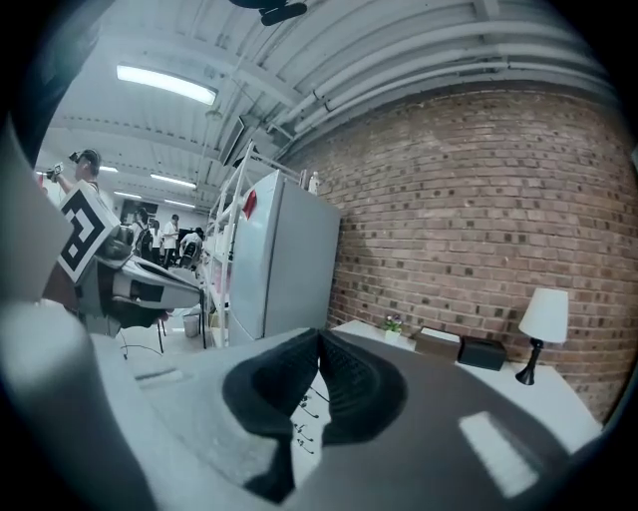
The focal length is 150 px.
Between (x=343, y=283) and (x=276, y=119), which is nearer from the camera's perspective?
(x=343, y=283)

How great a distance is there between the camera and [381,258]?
35.40 inches

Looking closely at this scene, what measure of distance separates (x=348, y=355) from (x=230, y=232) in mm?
1205

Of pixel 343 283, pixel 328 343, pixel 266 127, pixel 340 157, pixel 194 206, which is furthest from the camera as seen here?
pixel 194 206

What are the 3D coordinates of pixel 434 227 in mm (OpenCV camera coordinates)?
(624, -144, 699)

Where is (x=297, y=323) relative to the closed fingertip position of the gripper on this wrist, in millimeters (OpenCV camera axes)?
(-121, 369, 754)

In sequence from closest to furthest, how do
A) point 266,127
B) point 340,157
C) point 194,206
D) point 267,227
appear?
1. point 267,227
2. point 340,157
3. point 266,127
4. point 194,206

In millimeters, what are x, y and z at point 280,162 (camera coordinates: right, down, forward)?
(-592, -1422, 2112)

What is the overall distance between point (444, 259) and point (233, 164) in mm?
1864

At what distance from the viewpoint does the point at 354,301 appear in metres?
0.992

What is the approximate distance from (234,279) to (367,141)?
4.833 ft

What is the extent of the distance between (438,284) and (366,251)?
0.476 m

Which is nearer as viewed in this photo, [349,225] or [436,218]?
[436,218]

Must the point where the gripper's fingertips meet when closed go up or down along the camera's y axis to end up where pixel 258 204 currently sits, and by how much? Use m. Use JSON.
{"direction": "up", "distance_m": 0.327}

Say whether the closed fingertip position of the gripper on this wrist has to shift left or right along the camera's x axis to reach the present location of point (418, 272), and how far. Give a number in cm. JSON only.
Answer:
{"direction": "right", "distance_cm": 54.8}

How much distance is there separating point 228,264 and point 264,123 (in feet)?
6.471

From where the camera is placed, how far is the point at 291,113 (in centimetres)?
120.2

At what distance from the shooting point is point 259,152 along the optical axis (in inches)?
77.44

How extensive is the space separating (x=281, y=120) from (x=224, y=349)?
2044 millimetres

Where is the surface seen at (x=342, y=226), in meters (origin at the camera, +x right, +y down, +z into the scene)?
(0.181, -0.213, 1.144)

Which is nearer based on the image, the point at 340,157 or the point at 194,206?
the point at 340,157

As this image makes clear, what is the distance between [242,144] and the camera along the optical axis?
1.866 metres

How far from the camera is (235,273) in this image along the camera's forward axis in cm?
93.3

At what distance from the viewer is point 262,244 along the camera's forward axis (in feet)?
2.251

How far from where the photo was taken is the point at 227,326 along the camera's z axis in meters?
1.060

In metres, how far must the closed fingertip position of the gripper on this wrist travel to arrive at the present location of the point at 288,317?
0.780

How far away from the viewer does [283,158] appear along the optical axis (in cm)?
203.2
